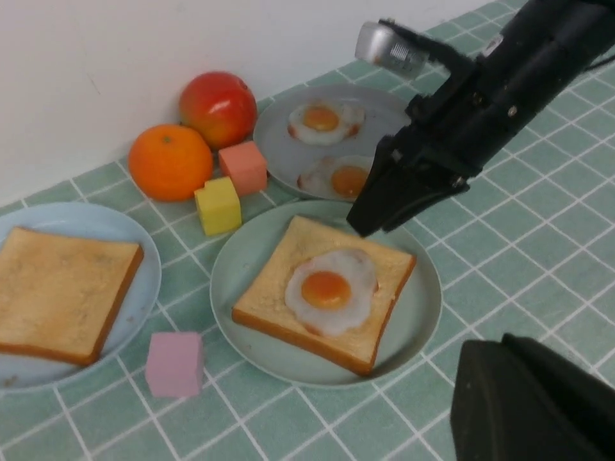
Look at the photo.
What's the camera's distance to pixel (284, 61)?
I'd estimate 65.1 centimeters.
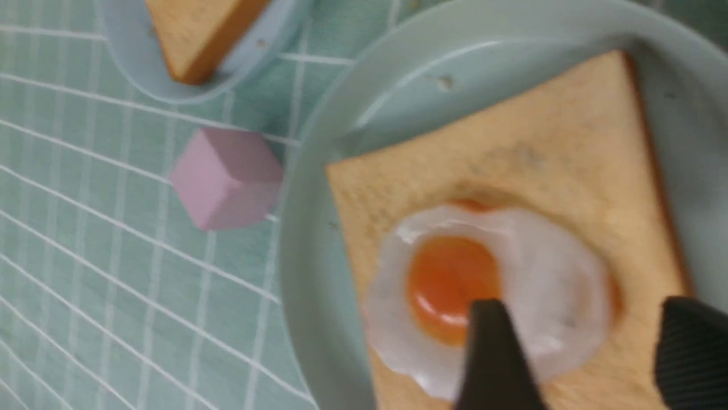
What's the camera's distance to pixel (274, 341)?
I'd estimate 27.3 centimeters.
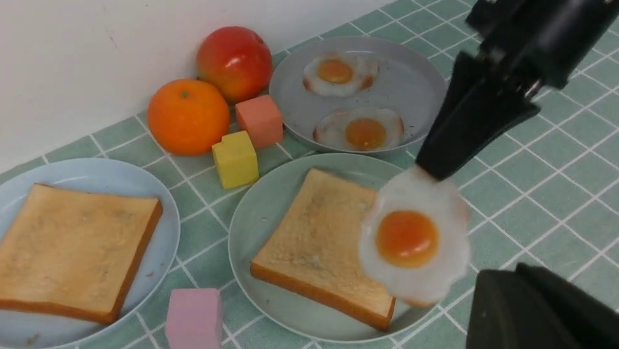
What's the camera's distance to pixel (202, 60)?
I'd estimate 57.2 centimeters.
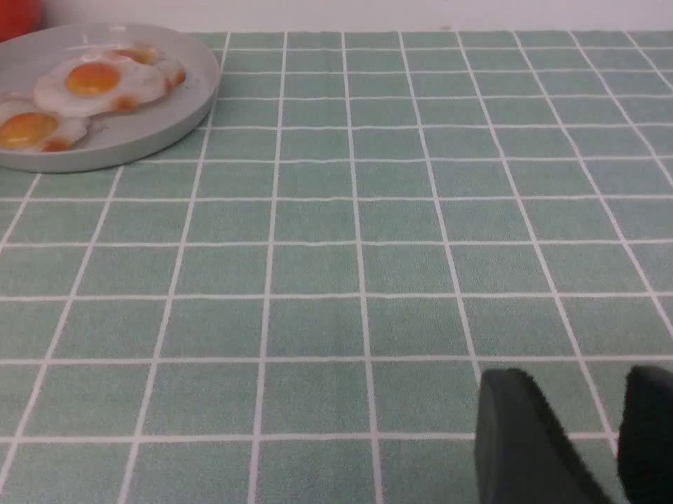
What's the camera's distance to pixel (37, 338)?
I'd estimate 29.4 centimeters.
